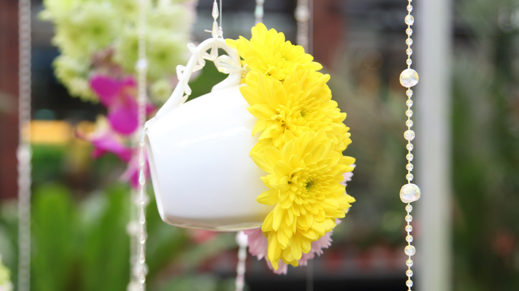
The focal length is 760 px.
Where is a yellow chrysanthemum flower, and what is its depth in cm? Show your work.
Location: (301, 194)
Edge pixels: (276, 268), (317, 131)
Span in pixels = √((317 - 276)² + (268 - 131)²) = 143 px
Physical span ≈ 7.4 cm
Depth = focal length × physical span / span in pixels = 760 × 7.4 / 143 = 39.3 cm
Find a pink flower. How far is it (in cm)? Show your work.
Location: (283, 268)
Edge pixels: (249, 248), (327, 248)
Span in pixels = 327 - 249 = 78 px
Physical span ≈ 4.6 cm
Depth = focal length × physical span / span in pixels = 760 × 4.6 / 78 = 44.8 cm
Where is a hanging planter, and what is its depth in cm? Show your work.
Location: (255, 147)
Edge pixels: (215, 17), (293, 264)
Span in pixels = √((293 - 215)² + (264 - 17)²) = 259 px
Physical span ≈ 13.7 cm
Depth = focal length × physical span / span in pixels = 760 × 13.7 / 259 = 40.2 cm
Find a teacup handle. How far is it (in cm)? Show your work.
Location: (199, 64)
Edge pixels: (155, 115), (233, 48)
Span in pixels = √((233 - 155)² + (115 - 48)²) = 103 px
Physical span ≈ 5.8 cm
Depth = focal length × physical span / span in pixels = 760 × 5.8 / 103 = 42.8 cm
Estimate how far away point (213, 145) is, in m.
0.403
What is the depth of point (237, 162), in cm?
40.2
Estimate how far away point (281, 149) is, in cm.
38.9
